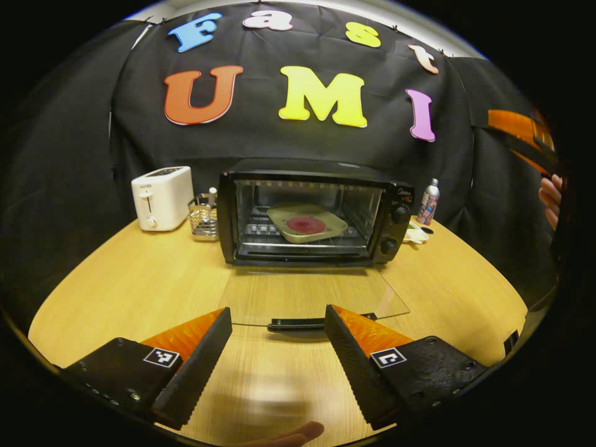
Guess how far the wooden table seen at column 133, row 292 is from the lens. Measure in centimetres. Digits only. 23.1
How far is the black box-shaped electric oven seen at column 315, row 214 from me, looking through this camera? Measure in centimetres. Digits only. 43.4
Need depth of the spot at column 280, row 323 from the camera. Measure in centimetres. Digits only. 21.3
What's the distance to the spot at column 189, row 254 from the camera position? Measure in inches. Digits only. 14.1
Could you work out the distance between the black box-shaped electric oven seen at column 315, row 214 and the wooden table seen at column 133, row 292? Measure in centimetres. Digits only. 40.5
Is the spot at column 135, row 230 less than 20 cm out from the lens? No
